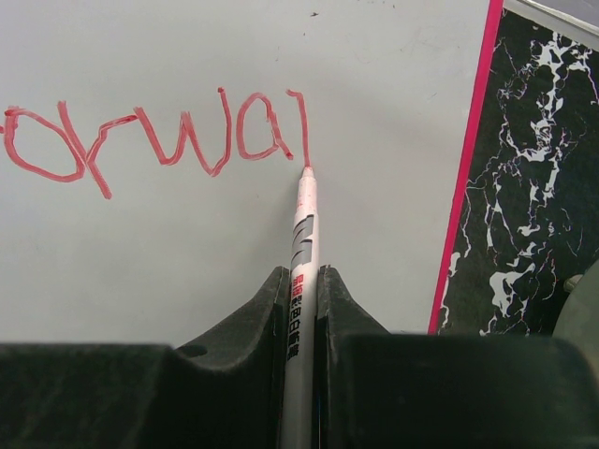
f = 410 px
Q1. How far off is point (x=51, y=79) from point (x=243, y=431) (centimeters)?
A1. 13.7 cm

Q2. Point (x=217, y=215) and point (x=168, y=136): which is further from the camera?
A2. Point (x=217, y=215) is deeper.

Q3. quick check: point (x=243, y=431) or point (x=40, y=322) closer to cam?
A3. Closer: point (x=243, y=431)

